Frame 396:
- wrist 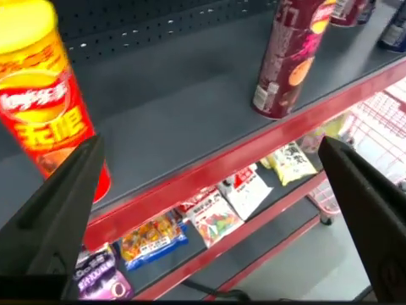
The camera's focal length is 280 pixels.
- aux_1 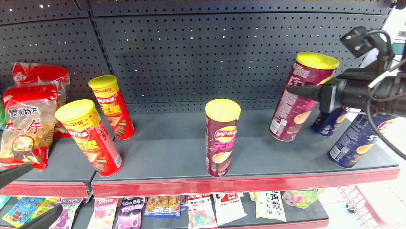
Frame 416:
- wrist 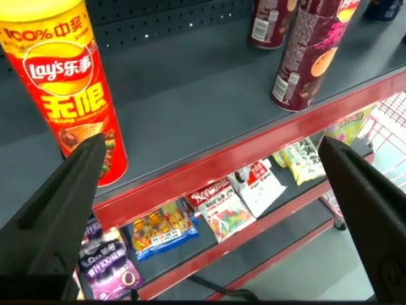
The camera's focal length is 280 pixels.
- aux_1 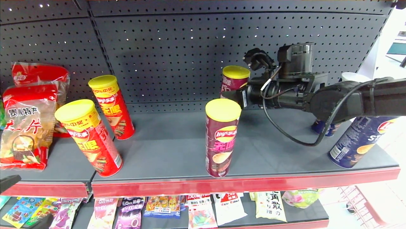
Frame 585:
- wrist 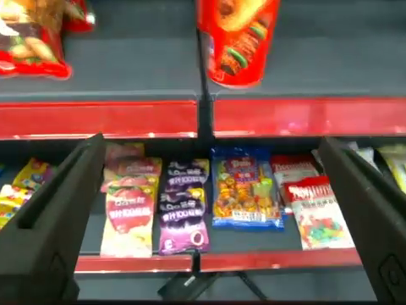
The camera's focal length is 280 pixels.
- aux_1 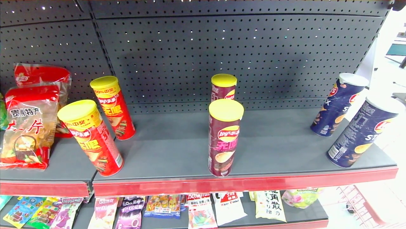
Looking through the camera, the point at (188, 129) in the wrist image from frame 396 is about 40.7 cm away.
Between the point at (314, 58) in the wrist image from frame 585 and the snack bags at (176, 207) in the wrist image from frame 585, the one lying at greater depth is the snack bags at (176, 207) in the wrist image from frame 585.
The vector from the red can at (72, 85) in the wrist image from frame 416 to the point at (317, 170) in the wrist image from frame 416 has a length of 78.7 cm.
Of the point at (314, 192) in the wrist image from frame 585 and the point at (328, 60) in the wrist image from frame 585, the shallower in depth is the point at (328, 60) in the wrist image from frame 585.
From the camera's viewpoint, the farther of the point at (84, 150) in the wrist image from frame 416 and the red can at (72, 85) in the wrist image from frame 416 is the red can at (72, 85) in the wrist image from frame 416.
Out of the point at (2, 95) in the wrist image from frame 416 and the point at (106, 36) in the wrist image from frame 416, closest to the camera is the point at (2, 95) in the wrist image from frame 416.
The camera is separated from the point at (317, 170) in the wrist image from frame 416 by 85.5 cm.
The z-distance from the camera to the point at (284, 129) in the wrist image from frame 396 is 43.9 cm.
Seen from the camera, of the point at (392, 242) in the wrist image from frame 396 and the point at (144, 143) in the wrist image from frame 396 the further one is the point at (144, 143) in the wrist image from frame 396.
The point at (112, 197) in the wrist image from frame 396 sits 32.6 cm from the camera.
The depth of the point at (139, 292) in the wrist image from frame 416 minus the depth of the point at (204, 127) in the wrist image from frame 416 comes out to 23.5 cm.
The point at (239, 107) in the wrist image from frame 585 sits 29.6 cm from the camera.
